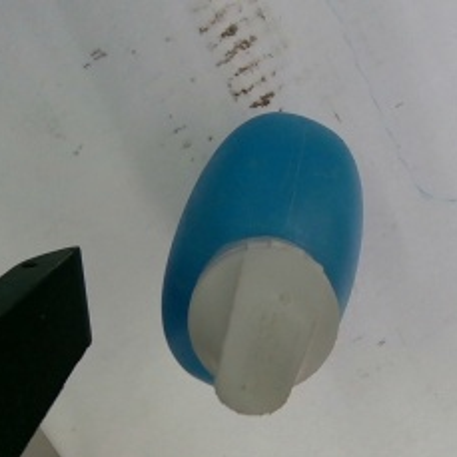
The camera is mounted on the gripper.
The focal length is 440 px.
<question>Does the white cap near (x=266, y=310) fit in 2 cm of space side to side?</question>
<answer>no</answer>
